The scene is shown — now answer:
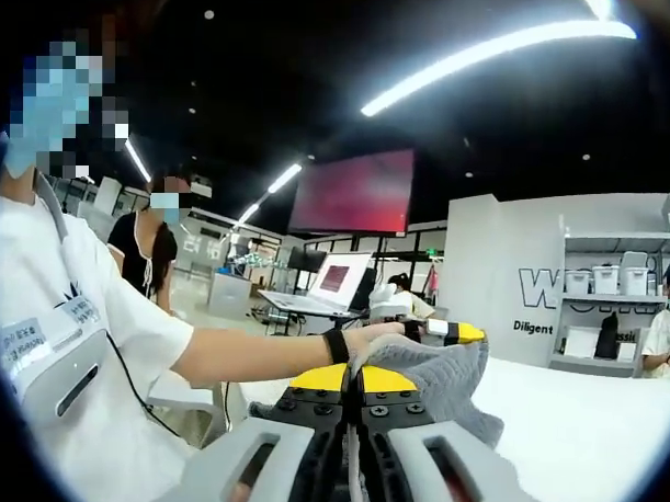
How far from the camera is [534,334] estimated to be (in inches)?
68.78

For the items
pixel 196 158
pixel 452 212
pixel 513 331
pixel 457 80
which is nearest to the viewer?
pixel 457 80

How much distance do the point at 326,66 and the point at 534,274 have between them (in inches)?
123.92

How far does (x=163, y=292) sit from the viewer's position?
2.622 ft

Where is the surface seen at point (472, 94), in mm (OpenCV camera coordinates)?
(1208, -1438, 1460)

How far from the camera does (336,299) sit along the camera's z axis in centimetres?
86.9

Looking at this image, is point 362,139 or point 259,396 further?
point 362,139

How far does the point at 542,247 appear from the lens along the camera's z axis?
1.919m

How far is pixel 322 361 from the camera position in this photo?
284 mm

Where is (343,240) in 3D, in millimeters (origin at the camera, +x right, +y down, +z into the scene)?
(227, -268, 5979)

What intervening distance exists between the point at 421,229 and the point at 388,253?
91.3 centimetres

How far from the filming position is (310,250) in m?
3.326

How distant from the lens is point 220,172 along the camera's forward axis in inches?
159.46

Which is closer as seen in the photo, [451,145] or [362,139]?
[451,145]

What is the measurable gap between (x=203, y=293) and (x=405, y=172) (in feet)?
16.558

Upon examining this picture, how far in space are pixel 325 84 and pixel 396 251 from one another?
3549 millimetres

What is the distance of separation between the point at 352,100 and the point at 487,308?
2829 mm

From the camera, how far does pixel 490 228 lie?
98.97 inches

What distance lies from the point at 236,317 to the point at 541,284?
181.05 inches

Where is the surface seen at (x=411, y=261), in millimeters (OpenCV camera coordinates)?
(1483, 197, 4310)

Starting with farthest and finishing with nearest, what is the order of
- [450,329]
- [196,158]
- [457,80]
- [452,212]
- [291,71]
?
1. [196,158]
2. [452,212]
3. [291,71]
4. [457,80]
5. [450,329]

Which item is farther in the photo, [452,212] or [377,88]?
[452,212]

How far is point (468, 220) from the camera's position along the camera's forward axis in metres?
2.776
